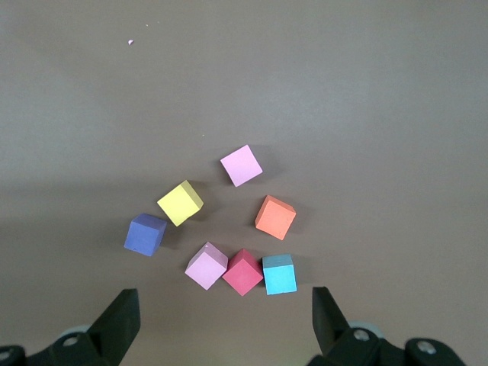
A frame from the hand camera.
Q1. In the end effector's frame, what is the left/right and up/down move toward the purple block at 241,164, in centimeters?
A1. 0.6cm to the right, then 5.1cm up.

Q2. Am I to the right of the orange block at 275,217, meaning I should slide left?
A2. No.

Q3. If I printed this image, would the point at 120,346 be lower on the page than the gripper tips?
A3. Yes.

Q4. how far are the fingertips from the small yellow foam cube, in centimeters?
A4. Roughly 42.1cm.

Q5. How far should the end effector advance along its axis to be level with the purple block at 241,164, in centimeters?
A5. Roughly 39.9cm.

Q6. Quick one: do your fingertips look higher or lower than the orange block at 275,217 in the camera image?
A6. Lower.

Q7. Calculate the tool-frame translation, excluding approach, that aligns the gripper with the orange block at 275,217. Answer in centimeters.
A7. 7.2cm to the right, then 5.2cm down.

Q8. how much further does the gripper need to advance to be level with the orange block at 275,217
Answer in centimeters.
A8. Roughly 40.4cm.

